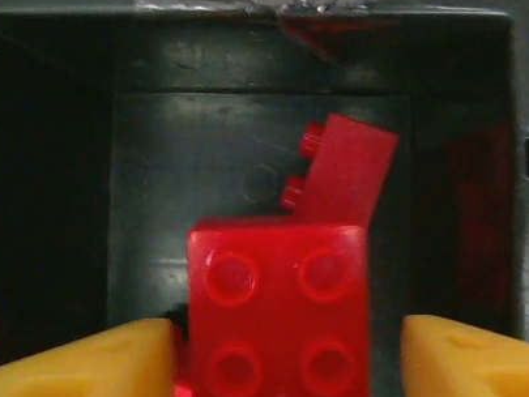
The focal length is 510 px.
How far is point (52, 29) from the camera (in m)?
0.101
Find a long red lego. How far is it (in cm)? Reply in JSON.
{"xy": [274, 336], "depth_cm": 8.9}
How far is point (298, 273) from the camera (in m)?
0.088
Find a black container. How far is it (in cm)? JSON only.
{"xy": [15, 167], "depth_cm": 11.2}
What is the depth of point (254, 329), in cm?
8.9
